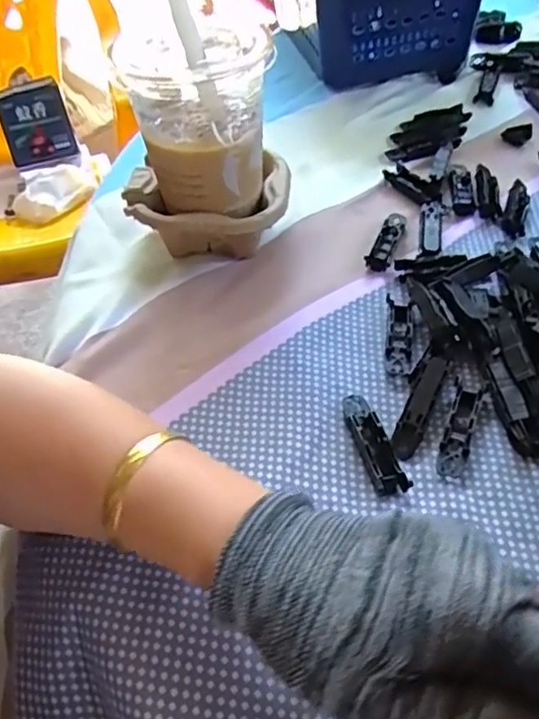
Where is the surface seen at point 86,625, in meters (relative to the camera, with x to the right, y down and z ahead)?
(-0.091, 0.133, 0.304)

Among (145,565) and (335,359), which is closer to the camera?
(145,565)

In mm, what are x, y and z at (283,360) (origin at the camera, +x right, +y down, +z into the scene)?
(9, 1, 371)

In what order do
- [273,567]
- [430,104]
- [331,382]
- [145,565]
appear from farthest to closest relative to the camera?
1. [430,104]
2. [331,382]
3. [145,565]
4. [273,567]

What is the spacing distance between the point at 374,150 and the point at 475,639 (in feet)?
1.493

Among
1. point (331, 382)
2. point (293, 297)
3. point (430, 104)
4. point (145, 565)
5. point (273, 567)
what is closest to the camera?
point (273, 567)

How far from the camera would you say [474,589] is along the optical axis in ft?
0.564

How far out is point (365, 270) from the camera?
431 mm

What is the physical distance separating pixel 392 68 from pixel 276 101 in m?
0.120

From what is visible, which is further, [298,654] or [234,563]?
[234,563]

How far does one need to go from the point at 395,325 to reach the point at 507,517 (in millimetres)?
138

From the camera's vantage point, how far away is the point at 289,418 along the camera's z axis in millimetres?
343

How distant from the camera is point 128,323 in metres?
0.395

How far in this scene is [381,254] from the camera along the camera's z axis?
1.458ft

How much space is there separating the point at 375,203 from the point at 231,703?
368 mm

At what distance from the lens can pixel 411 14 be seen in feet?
1.935

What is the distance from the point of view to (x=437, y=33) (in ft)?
2.016

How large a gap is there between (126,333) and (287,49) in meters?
0.470

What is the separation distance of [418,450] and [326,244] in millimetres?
183

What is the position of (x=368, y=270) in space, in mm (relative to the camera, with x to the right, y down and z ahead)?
(68, -59, 431)

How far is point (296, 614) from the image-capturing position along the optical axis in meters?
0.186

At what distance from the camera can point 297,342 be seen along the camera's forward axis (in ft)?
1.248

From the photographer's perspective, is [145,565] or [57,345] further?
[57,345]
